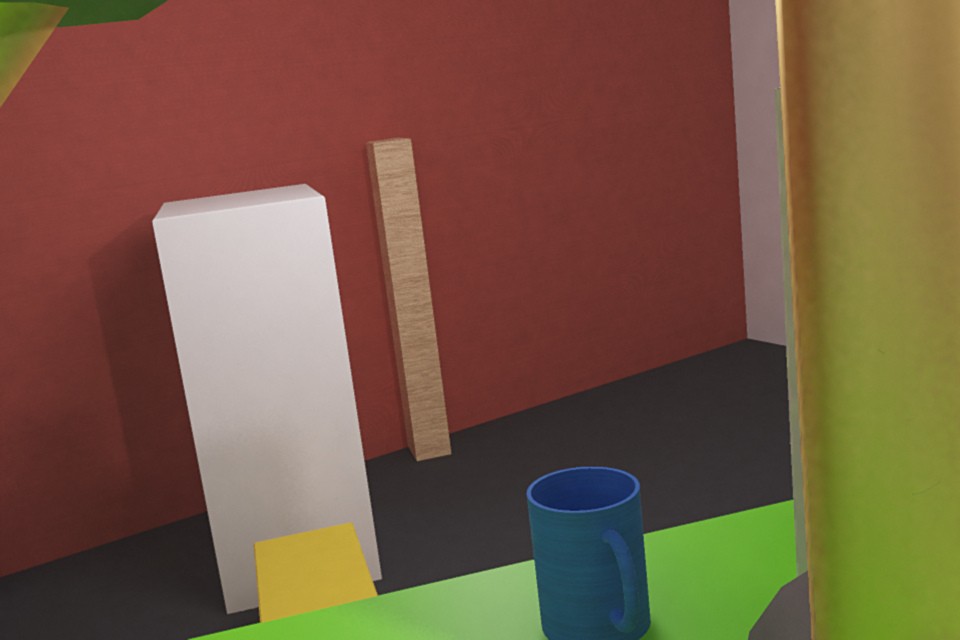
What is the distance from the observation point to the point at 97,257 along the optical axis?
128.12 inches

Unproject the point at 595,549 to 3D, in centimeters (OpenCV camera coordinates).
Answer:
(8.3, 16.5, 71.1)

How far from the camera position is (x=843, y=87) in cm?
28.7

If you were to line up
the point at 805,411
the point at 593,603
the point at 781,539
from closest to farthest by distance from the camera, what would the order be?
the point at 805,411 < the point at 593,603 < the point at 781,539

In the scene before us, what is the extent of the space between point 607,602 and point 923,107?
518mm

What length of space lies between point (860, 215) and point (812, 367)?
0.056 m

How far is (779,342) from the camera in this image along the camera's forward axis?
4783 millimetres

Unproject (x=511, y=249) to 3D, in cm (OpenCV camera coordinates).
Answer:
(13.1, -29.3, 412.5)

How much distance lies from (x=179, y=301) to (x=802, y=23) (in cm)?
247.3

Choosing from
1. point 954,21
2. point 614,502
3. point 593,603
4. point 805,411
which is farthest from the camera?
point 614,502

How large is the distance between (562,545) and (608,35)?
3.823 metres

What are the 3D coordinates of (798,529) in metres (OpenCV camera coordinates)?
(0.236, 0.155, 0.735)

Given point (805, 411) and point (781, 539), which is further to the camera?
point (781, 539)

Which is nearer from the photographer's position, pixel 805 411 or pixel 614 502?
pixel 805 411

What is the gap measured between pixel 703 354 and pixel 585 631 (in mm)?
4162

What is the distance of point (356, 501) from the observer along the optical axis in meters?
2.836

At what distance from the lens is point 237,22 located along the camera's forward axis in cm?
339.7

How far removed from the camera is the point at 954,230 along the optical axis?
0.282m

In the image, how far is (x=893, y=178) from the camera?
0.284 m

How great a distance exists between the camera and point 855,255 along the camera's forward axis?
0.976 ft

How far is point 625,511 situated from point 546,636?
0.124 metres

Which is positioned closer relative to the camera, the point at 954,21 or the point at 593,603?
the point at 954,21

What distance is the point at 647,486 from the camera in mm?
3336
